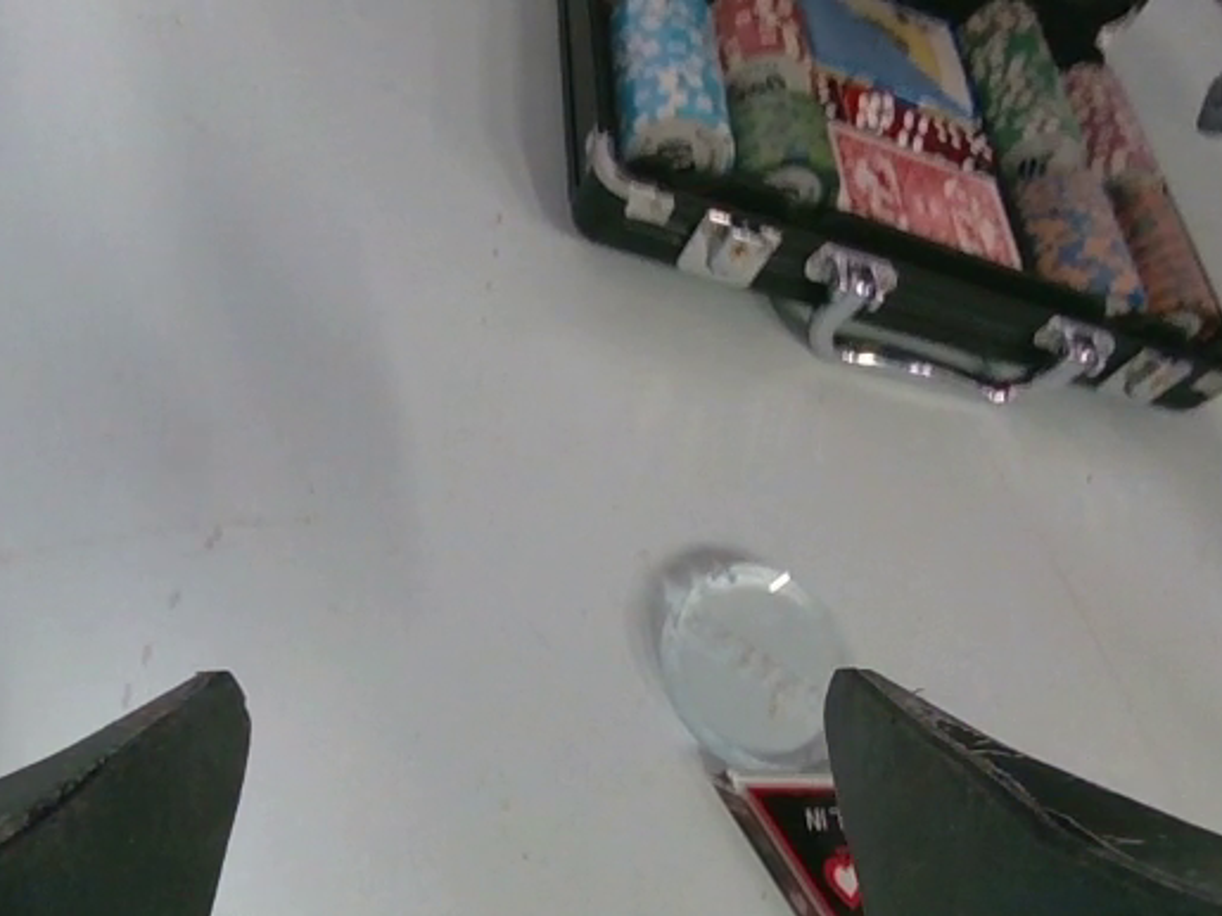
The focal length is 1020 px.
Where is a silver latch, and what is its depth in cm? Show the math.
Location: (727, 247)
Endpoints: (691, 236), (767, 261)
Apparent size = sqrt((767 - 691)^2 + (261 - 236)^2) = 80 px
Actual size: about 2.8 cm
Distance = focal length * actual size / apparent size = 1020 * 2.8 / 80 = 35.7 cm
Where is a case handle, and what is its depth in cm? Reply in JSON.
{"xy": [860, 278], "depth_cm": 34.8}
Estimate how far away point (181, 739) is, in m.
0.122
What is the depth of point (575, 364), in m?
0.331
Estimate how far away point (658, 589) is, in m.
0.306
